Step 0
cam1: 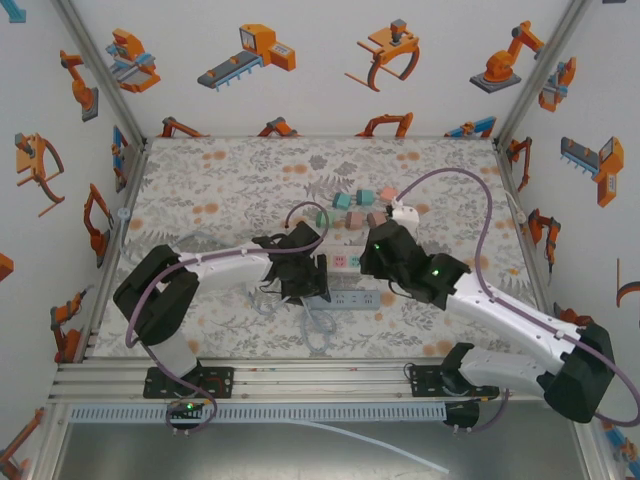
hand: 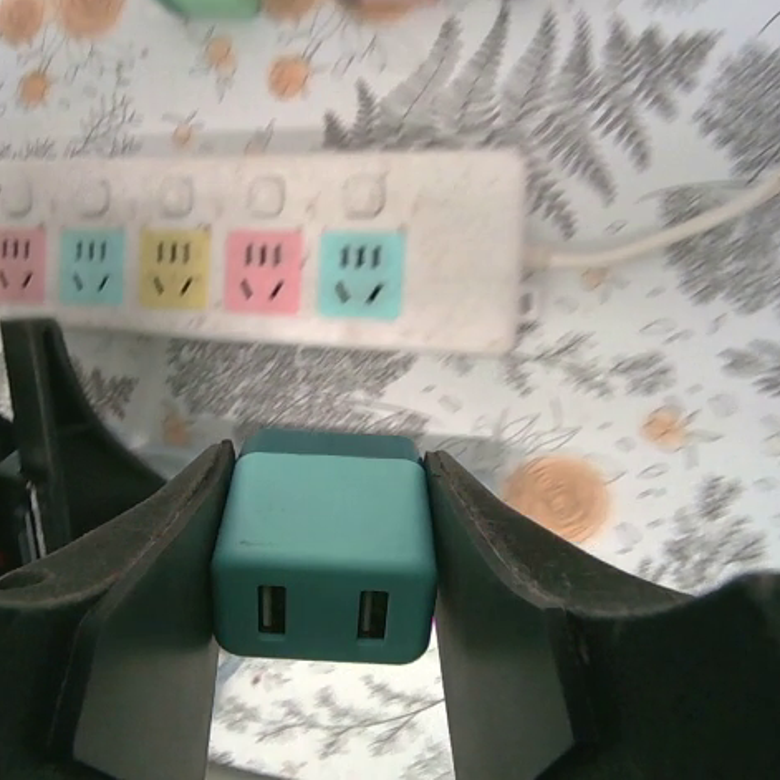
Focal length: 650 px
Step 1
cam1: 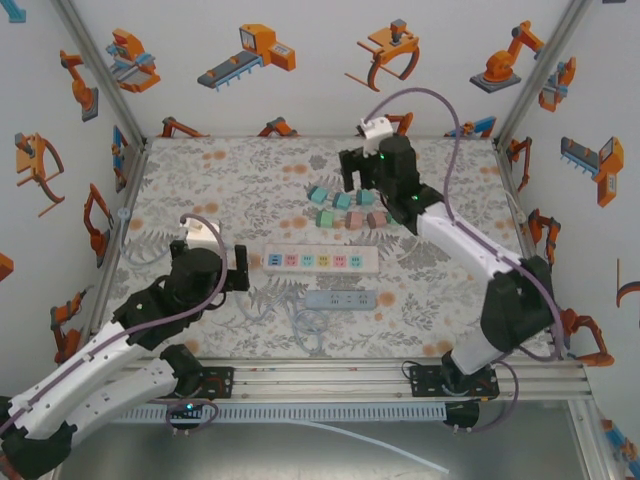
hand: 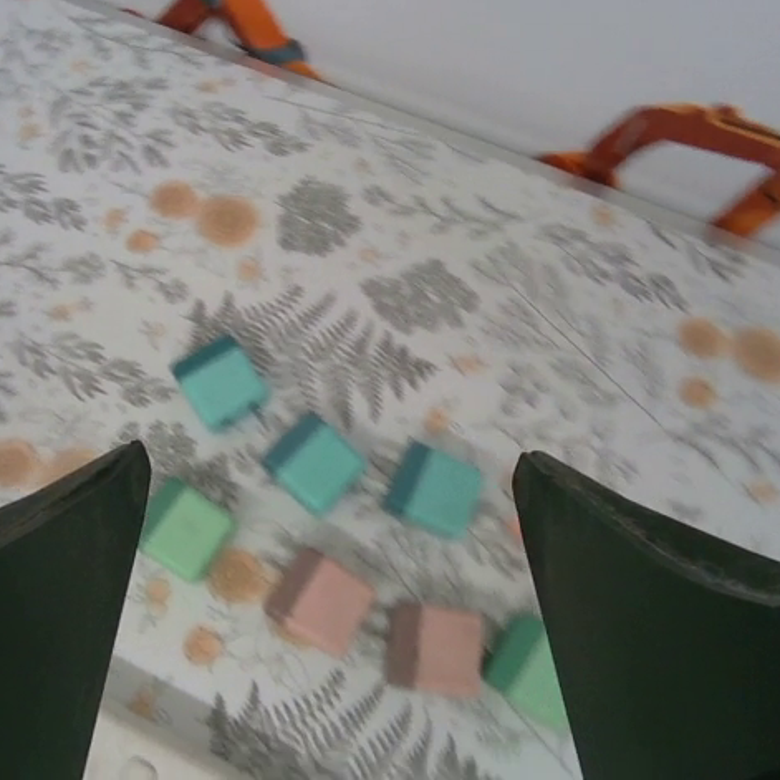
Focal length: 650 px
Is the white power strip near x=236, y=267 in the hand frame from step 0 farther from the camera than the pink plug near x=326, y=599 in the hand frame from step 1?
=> No.
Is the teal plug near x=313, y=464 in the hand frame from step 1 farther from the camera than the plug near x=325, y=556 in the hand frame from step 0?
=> Yes.
